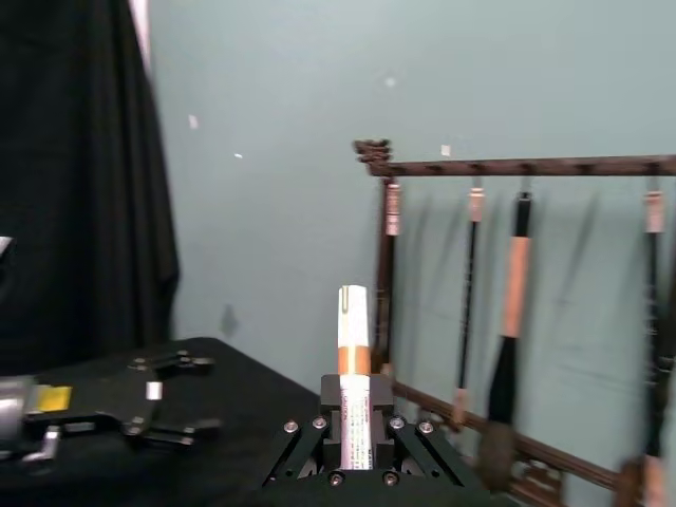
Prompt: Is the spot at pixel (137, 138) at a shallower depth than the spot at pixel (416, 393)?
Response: no

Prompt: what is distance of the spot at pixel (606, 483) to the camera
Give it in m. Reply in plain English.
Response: Approximately 0.307 meters.

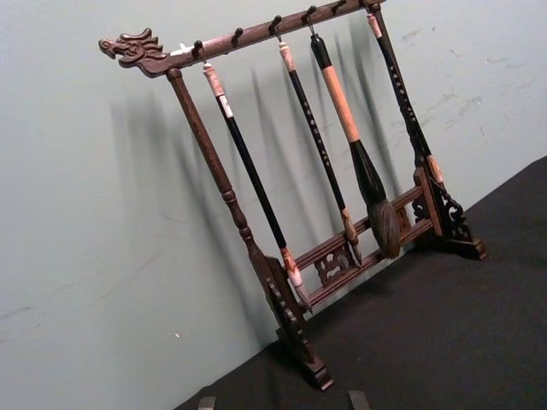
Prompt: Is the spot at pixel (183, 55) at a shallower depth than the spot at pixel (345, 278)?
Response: yes

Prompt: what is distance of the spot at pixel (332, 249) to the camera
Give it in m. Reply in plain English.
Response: Approximately 0.374 meters.

